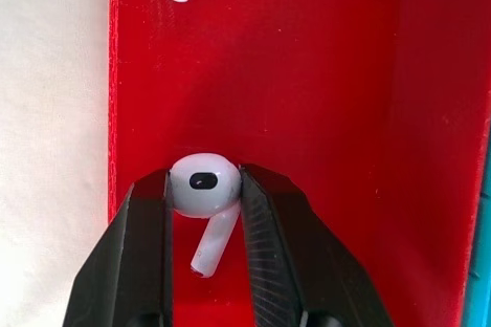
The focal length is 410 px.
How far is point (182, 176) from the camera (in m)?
0.094
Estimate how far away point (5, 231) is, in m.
0.117
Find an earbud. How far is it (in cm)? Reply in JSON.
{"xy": [203, 189], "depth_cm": 9.4}
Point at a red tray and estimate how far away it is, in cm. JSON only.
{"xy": [295, 105], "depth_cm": 11.2}
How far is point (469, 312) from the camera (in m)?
0.096
